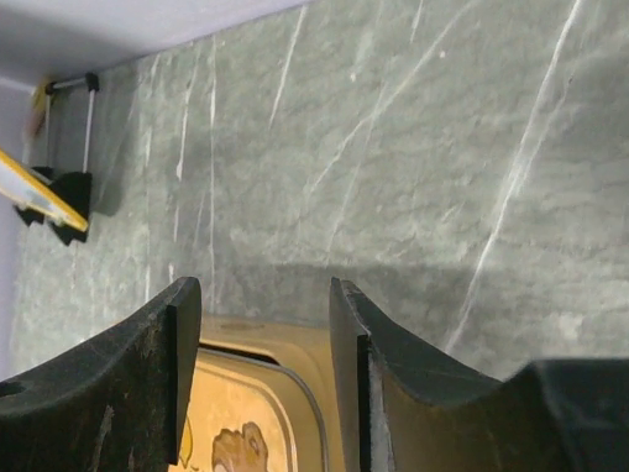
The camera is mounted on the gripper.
Query: How far back from the lens is the surface at column 386, row 273? Give it in inches. Reply in plain English.
Result: Somewhere near 9.2 inches.
Query: Tell me the distance from the viewpoint to the surface at column 98, row 355. Give it in inches. Reply in plain English.
Result: The depth is 3.6 inches.
Query: what depth is the surface at column 150, row 71 at
Give it in inches. Reply in plain English.
Result: Roughly 16.6 inches from the viewpoint.
Query: Please compare the surface at column 231, row 451 and the surface at column 171, row 404 and say which is nearer to the camera. Reply in plain English.
Result: The surface at column 171, row 404 is nearer.
Query: Which is farther away in this picture, the surface at column 256, row 451 or the surface at column 413, row 231? Reply in plain English.
Result: The surface at column 413, row 231 is further away.
